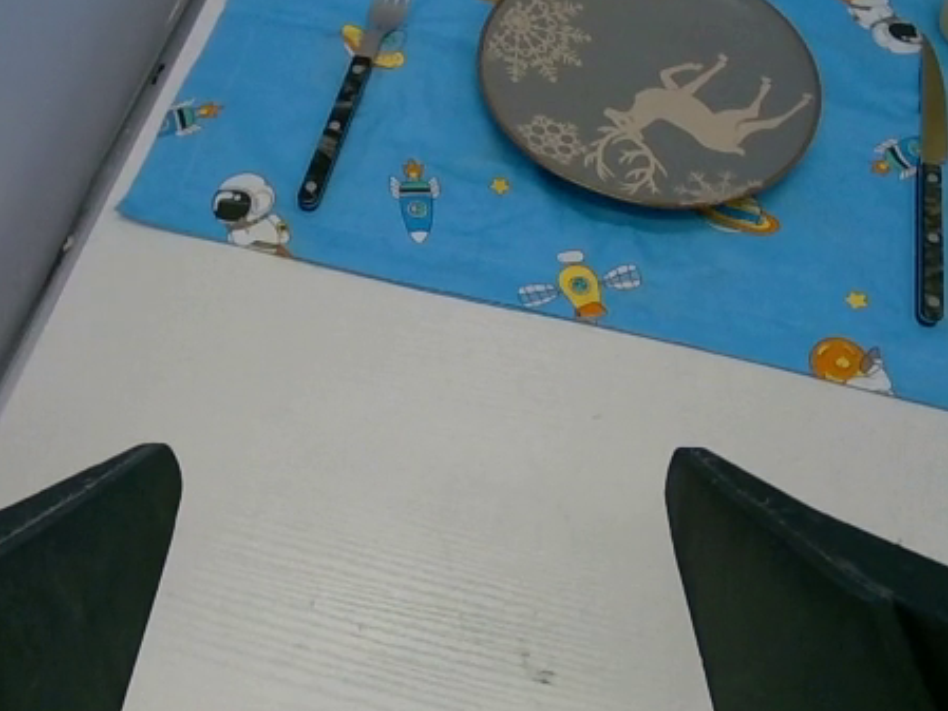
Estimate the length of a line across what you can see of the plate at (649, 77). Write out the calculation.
Actual span: about 21.3 cm
Opposite edges: (484, 25), (813, 134)
Span in the image = sqrt((813 - 484)^2 + (134 - 25)^2) = 347 px
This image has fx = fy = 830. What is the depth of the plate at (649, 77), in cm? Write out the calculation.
Distance from the camera = focal length * actual span / span in the image = 830 * 21.3 / 347 = 50.9 cm
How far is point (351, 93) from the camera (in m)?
0.502
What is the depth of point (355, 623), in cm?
37.1
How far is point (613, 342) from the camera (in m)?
0.441
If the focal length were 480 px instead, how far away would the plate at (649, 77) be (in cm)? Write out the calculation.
Distance from the camera = focal length * actual span / span in the image = 480 * 21.3 / 347 = 29.5 cm
